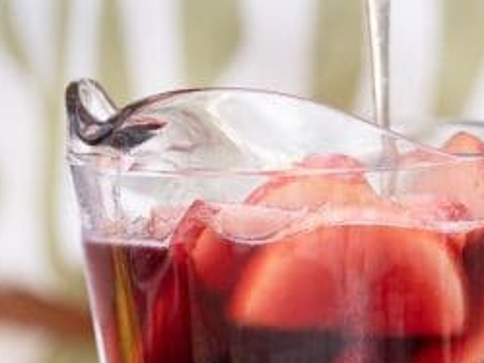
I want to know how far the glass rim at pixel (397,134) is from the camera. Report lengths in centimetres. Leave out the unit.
86.3
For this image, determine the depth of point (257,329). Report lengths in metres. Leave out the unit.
0.855
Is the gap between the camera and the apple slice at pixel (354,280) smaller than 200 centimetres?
yep
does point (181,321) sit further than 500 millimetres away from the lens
yep
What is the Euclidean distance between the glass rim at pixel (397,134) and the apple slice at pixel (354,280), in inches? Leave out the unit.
1.7
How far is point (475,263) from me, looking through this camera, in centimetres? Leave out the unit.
86.0
